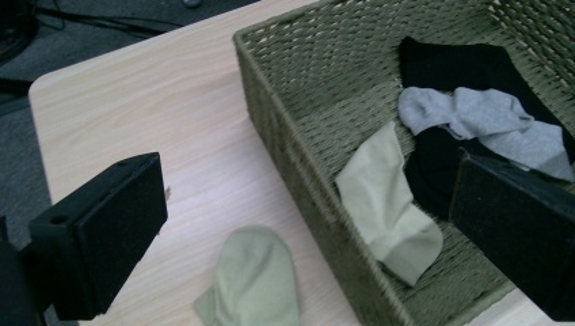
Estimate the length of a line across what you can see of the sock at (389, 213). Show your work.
True span ≈ 14.1 cm
Opposite edges: (360, 146), (418, 279)
Apparent span = √((418 - 360)² + (279 - 146)²) = 145 px
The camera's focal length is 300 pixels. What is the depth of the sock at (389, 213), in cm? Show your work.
Distance from the camera = focal length · true span / apparent span = 300 · 14.1 / 145 = 29.2 cm
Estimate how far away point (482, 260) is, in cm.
28.7
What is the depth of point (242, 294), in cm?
27.8
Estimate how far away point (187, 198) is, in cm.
31.2
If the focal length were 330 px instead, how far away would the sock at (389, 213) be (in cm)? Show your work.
Distance from the camera = focal length · true span / apparent span = 330 · 14.1 / 145 = 32.1 cm
